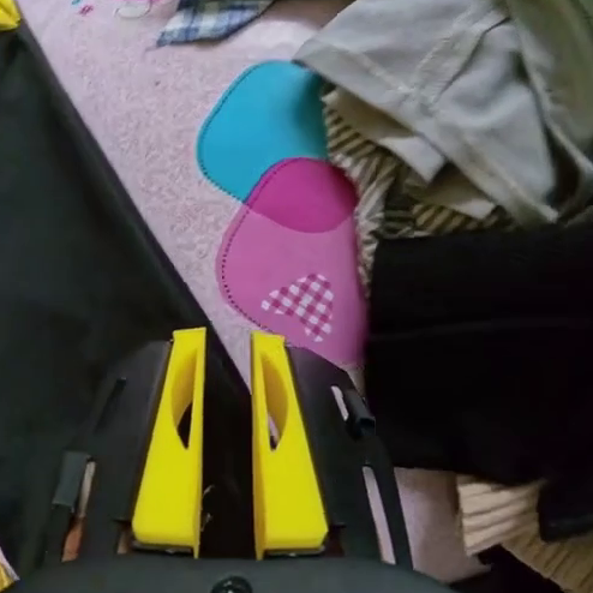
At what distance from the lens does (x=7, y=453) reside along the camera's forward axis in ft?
0.590

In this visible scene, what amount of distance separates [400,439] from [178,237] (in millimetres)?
197

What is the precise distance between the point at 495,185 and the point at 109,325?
0.247 meters

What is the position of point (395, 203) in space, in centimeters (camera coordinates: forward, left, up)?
(20.5, -6.3, 5.8)

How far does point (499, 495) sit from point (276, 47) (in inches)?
13.71

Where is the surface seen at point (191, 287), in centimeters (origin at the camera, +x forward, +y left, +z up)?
(21.7, 7.0, 0.7)

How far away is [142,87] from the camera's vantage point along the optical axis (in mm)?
224

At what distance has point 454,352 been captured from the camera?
0.170 metres

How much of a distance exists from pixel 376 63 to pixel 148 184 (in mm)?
174

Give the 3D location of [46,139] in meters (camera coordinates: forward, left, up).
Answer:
(0.209, 0.196, 0.136)

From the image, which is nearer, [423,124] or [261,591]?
[261,591]

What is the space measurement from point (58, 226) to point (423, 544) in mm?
371

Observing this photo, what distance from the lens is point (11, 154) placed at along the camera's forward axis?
203 millimetres

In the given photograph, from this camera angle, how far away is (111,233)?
8.17 inches

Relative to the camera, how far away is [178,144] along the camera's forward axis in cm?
22.2

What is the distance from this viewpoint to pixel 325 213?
0.223 m

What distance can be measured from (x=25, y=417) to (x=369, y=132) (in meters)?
0.312

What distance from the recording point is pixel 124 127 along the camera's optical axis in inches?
8.71

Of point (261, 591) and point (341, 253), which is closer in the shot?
point (261, 591)

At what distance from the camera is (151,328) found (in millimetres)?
204
